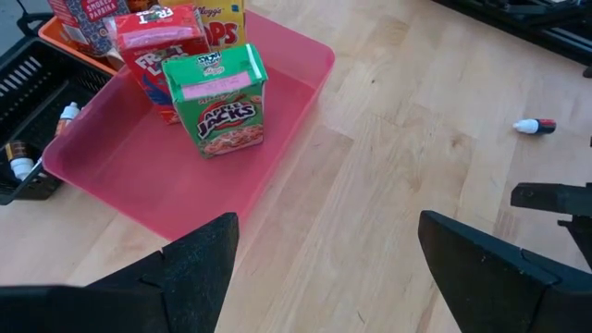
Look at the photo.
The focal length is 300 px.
Of the two, the red carton seen at (161, 35) and the black basket, the farther is the black basket.
As the crow flies, the green carton seen at (216, 80) to the red carton seen at (161, 35) is 6 centimeters.
In reality, the green carton seen at (216, 80) is 7 centimeters wide.
For the pink plastic tray versus the green carton seen at (216, 80), closer to the camera is the green carton.
